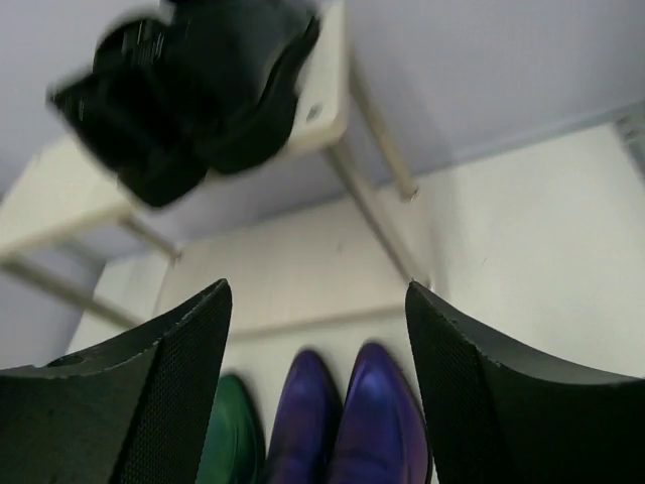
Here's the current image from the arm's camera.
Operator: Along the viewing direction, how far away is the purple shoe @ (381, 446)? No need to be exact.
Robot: 0.41 metres.
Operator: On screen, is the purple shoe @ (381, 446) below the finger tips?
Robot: Yes.
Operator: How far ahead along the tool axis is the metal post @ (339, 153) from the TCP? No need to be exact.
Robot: 0.18 metres.
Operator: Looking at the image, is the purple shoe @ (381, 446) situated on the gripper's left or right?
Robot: Right.
